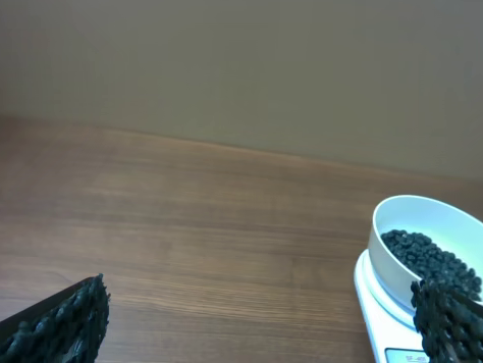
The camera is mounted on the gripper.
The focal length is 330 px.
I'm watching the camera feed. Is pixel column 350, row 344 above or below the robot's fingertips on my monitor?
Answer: below
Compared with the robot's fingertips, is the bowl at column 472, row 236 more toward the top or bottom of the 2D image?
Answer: top
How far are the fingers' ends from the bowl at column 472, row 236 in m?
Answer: 0.421 m
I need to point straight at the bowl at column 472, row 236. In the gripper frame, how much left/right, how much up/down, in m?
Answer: 0.261 m right / 0.178 m down
